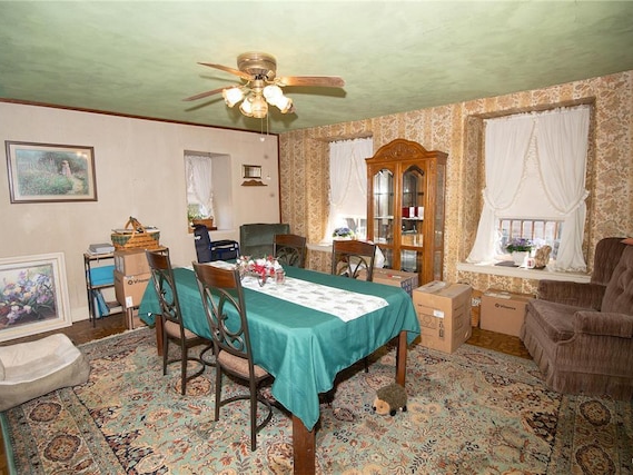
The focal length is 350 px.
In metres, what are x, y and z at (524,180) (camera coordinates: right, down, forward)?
(2.33, -0.64, 3.97)

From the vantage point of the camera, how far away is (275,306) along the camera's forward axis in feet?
6.91

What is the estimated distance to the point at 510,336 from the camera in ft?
11.8

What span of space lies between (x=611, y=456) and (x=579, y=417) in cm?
34

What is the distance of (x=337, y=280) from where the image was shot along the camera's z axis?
2715 millimetres

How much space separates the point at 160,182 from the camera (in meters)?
4.70

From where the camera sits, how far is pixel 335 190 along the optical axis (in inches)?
220

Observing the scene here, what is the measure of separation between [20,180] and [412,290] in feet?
14.1

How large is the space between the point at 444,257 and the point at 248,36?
3.19 metres

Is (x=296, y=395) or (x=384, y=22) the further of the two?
(x=384, y=22)

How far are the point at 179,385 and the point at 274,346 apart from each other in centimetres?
134

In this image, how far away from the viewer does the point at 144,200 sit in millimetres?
4570

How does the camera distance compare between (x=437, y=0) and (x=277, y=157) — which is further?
(x=277, y=157)

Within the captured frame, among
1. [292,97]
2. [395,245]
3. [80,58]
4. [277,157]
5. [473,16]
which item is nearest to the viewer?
[473,16]

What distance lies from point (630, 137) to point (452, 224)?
1731 millimetres

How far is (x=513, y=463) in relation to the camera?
191cm

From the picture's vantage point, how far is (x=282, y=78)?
2218 millimetres

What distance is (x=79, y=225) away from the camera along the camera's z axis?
13.5ft

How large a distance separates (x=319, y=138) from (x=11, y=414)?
457 centimetres

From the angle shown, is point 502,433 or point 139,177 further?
point 139,177

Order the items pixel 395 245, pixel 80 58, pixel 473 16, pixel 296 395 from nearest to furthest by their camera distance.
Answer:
pixel 296 395 → pixel 473 16 → pixel 80 58 → pixel 395 245

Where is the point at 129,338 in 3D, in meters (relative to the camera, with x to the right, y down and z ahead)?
(-1.91, 1.04, 3.62)

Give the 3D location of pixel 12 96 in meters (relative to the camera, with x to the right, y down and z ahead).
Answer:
(-3.01, -1.40, 3.50)
